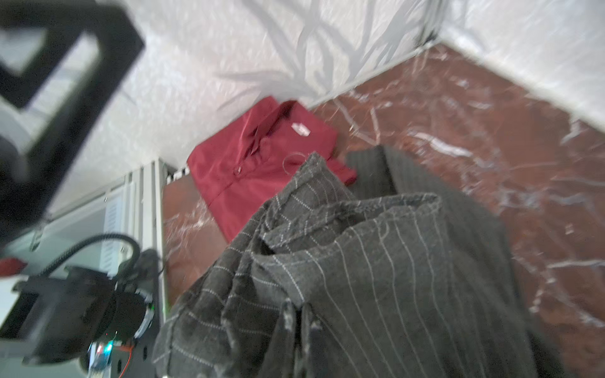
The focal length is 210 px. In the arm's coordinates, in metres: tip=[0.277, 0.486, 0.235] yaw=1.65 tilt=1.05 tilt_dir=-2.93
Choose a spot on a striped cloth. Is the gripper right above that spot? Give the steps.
Striped cloth: at (288, 307)
Where the gripper would land: (331, 326)
Gap right in the image ≈ 0.001 m
Gap up in the image ≈ 0.001 m
Image right, in the arm's axes = (cos(yaw), sin(yaw)) = (cos(1.65), sin(1.65)) = (-0.079, 0.997)
Image up, in the arm's axes = (-sin(yaw), cos(yaw)) = (-0.997, -0.079)
Move = gap right × image right + gap up × image up = 0.001 × (-0.079, 0.997) + 0.001 × (-0.997, -0.079) = (-0.001, 0.001) m
New position = tip + move = (0.277, 0.486) + (-0.001, 0.001) = (0.276, 0.487) m
Distance to move = √((-0.001)² + 0.001²) = 0.001 m
Lined up (within 0.02 m)? 0.001 < 0.02, so yes
